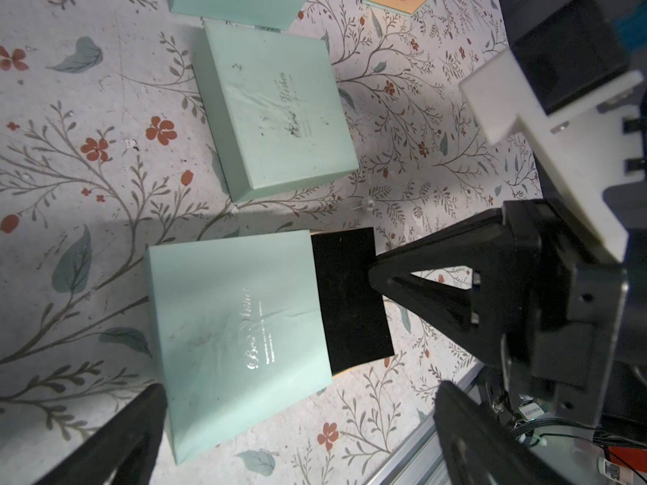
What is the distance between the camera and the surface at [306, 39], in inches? 7.5in.
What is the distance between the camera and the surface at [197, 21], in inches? 7.0in.
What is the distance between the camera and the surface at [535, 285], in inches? 5.1in.
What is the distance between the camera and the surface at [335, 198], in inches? 9.4in.
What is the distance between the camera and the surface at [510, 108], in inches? 4.2in.
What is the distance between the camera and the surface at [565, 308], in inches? 4.5in.
